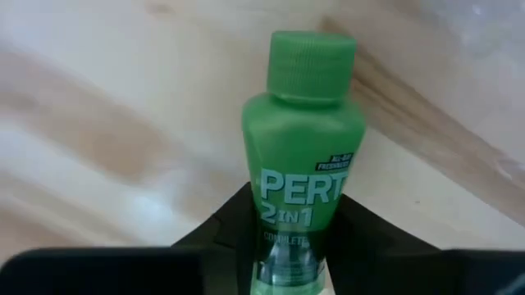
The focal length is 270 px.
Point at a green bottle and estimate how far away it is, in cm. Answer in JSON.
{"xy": [303, 122], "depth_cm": 6.8}
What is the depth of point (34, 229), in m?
0.16
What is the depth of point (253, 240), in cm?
8.1
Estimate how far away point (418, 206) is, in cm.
11.4
